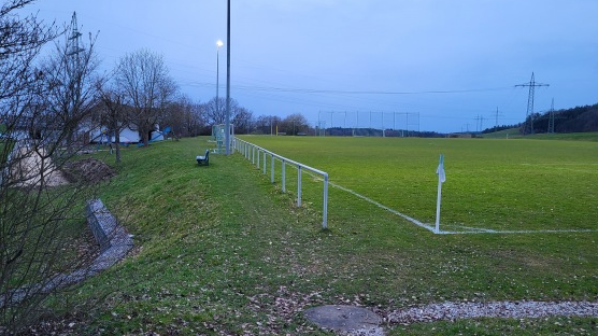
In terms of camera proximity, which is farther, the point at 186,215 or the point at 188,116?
the point at 188,116

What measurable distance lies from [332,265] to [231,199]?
612 cm

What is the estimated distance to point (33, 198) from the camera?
136 inches

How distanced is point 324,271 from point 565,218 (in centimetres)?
701

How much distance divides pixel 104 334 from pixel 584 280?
602 cm

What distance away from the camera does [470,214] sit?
11440 mm

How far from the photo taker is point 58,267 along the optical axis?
3962mm

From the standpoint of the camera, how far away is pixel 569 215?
450 inches

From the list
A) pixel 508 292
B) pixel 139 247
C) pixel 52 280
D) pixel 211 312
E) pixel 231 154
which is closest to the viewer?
pixel 52 280

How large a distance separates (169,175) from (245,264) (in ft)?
48.1

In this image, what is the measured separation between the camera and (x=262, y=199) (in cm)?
1294

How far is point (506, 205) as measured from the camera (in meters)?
12.9

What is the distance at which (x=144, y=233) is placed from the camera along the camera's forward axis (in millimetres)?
12569

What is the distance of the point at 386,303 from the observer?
584 centimetres

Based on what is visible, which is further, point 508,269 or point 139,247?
point 139,247

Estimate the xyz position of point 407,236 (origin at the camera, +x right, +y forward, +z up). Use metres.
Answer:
(2.00, 9.13, -1.26)

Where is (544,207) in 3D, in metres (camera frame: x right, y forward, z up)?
(6.28, 12.65, -1.00)

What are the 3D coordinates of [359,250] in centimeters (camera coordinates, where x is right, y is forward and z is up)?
(100, 813, -136)

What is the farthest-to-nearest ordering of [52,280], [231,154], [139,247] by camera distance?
[231,154]
[139,247]
[52,280]

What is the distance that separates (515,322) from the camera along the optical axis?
5158mm

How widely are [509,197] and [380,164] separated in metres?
11.1

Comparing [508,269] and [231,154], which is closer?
[508,269]

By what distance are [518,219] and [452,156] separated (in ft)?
72.7
